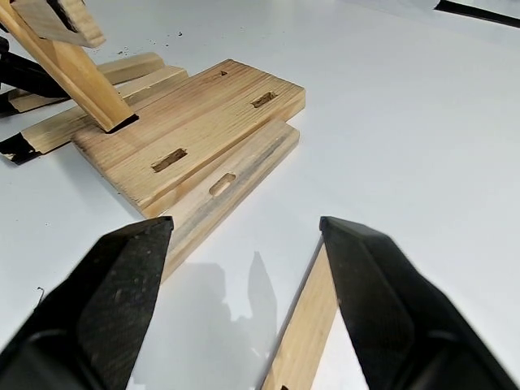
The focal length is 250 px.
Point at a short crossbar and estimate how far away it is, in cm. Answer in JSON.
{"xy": [305, 333], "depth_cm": 14.2}
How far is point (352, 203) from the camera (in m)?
0.203
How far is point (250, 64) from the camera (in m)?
0.343
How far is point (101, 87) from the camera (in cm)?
21.3
